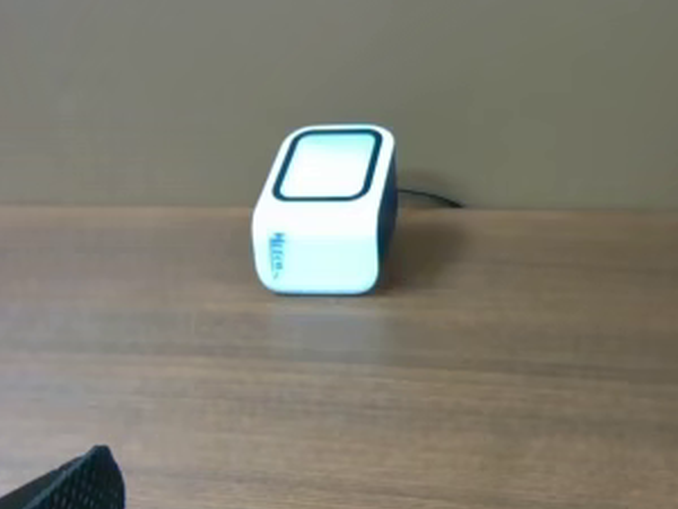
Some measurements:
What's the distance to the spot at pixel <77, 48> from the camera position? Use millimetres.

680mm or so.

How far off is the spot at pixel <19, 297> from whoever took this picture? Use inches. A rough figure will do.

The spot at pixel <19, 297> sits about 24in away.

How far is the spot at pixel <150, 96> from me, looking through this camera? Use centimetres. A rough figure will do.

It's roughly 68cm from the lens.

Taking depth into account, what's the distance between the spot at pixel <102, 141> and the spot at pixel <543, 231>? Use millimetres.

Straight line: 412mm.

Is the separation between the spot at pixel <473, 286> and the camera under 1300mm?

yes

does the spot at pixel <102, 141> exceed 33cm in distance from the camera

yes

